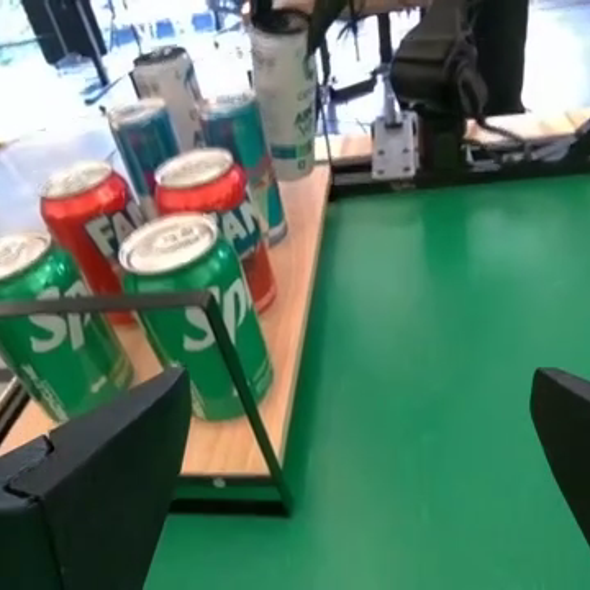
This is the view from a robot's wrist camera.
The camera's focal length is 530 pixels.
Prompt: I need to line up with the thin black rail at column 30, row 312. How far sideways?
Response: I'd say 13.6 cm left.

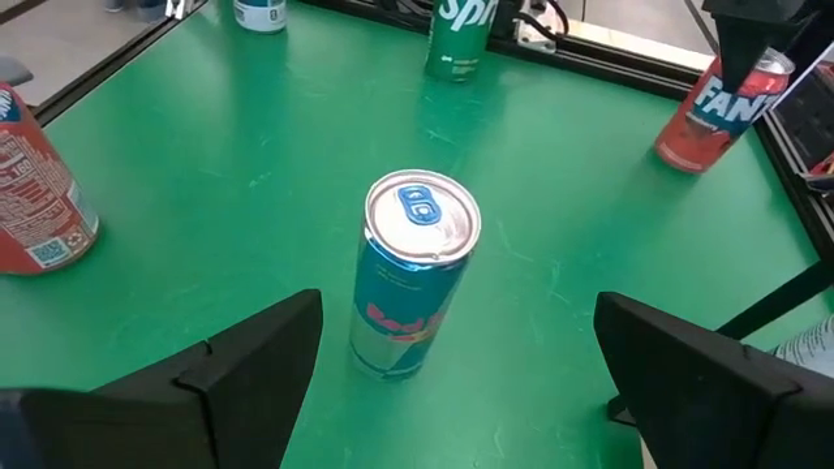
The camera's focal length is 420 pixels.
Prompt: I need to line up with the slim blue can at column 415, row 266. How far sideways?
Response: I'd say 1.4 cm left.

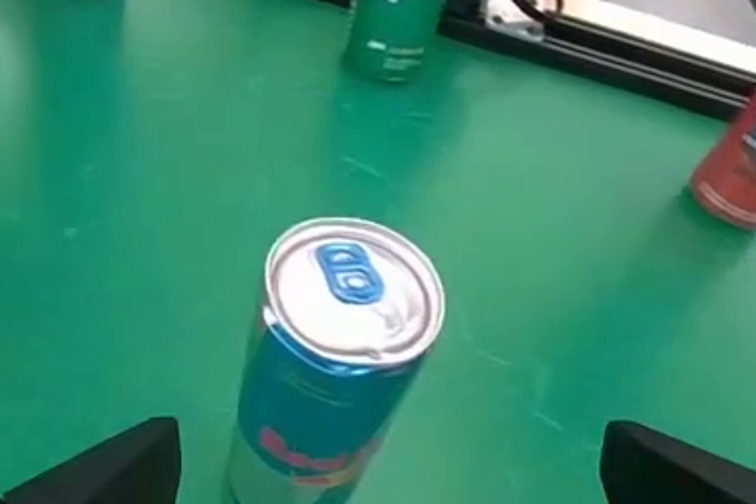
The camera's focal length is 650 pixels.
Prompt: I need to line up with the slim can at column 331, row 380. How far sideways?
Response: I'd say 1.2 cm left.

